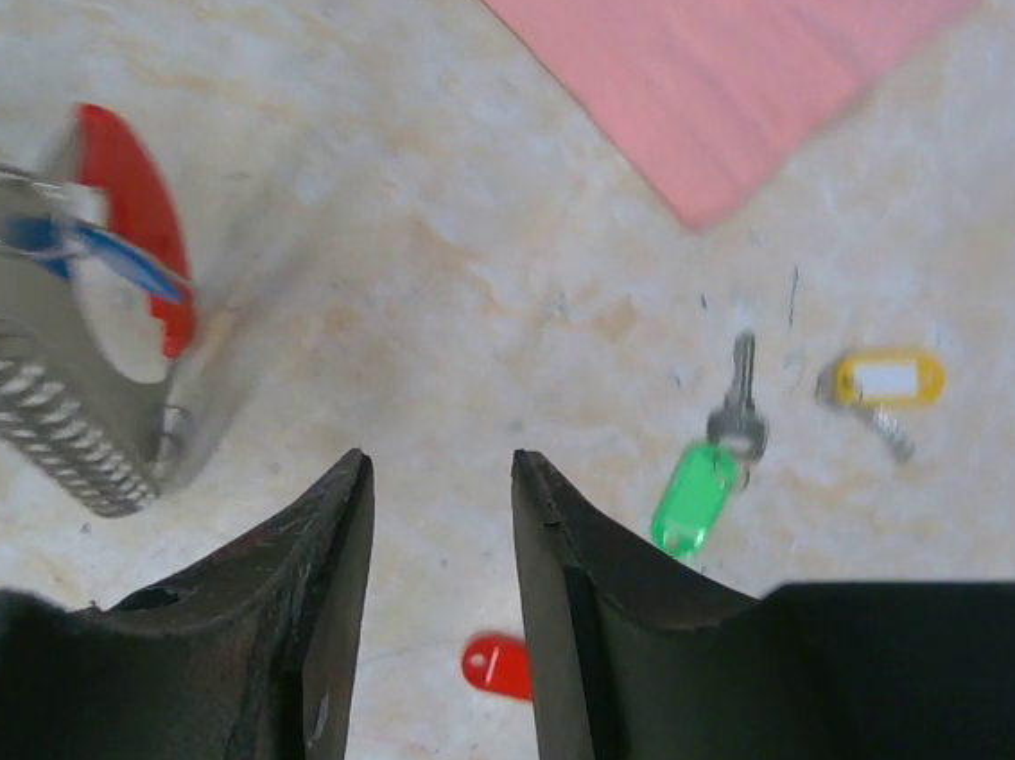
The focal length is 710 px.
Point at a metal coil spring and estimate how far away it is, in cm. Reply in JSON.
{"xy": [31, 407], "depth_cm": 16.9}
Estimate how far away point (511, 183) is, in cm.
28.9
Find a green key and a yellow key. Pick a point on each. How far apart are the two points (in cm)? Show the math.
Green key: at (705, 477), depth ≈ 28.1 cm
Yellow key: at (888, 375), depth ≈ 29.0 cm
Difference in the image plane ≈ 9.0 cm
Depth difference = 29.0 − 28.1 = 0.9 cm
Total distance = √(difference in the image plane² + depth difference²) = √(9.0² + 0.9²) = 9.0 cm
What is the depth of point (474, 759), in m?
0.27
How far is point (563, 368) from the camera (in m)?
0.28
